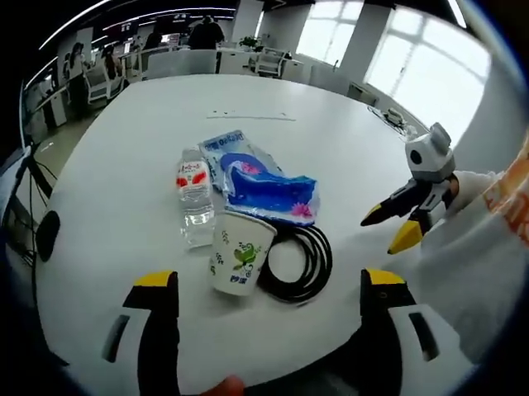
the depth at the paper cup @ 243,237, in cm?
16.8 centimeters.
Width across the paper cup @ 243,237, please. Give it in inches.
2.1 inches.
